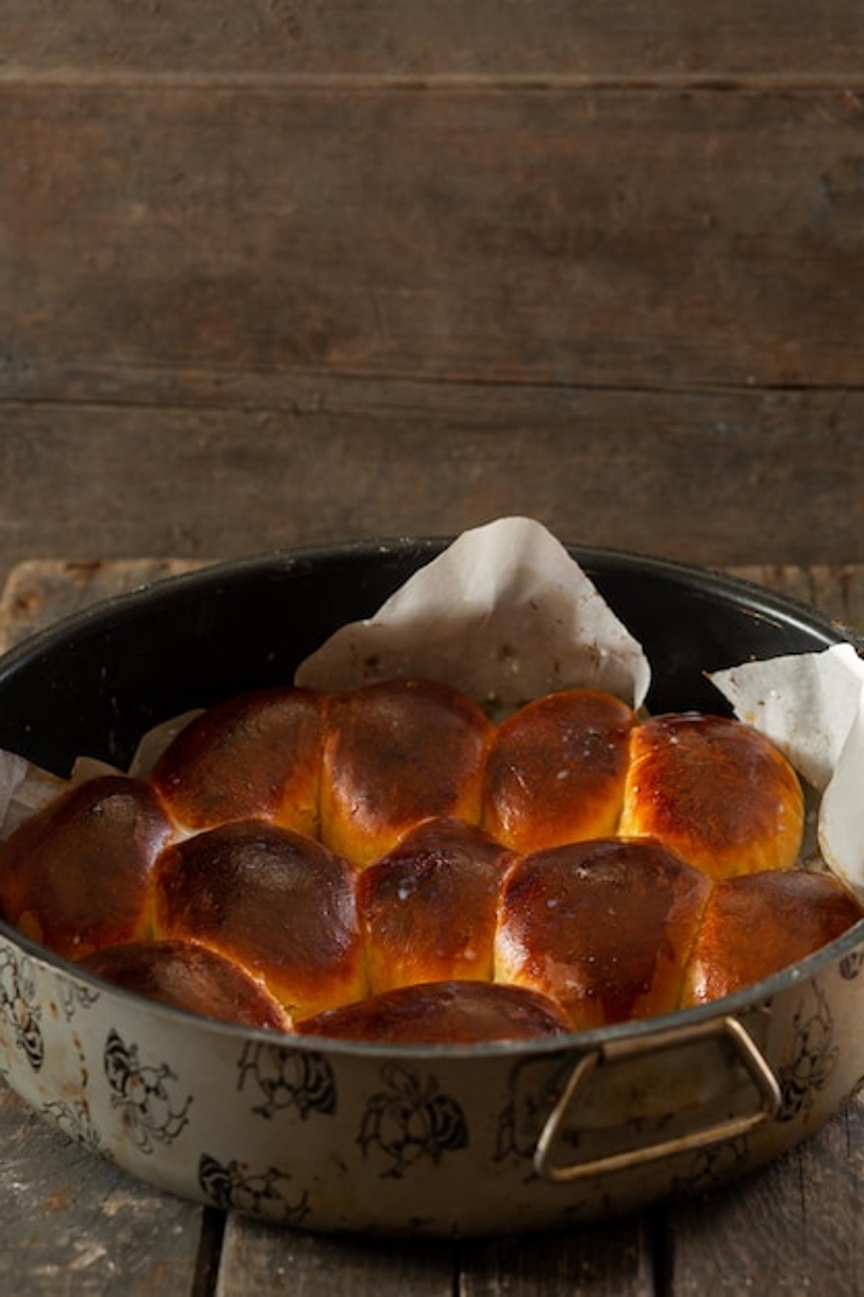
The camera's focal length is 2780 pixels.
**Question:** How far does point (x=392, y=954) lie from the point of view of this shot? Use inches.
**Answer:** 33.6 inches

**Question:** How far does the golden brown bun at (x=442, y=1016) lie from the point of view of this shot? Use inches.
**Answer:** 30.7 inches

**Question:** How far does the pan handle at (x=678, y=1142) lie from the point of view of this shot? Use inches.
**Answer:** 29.6 inches

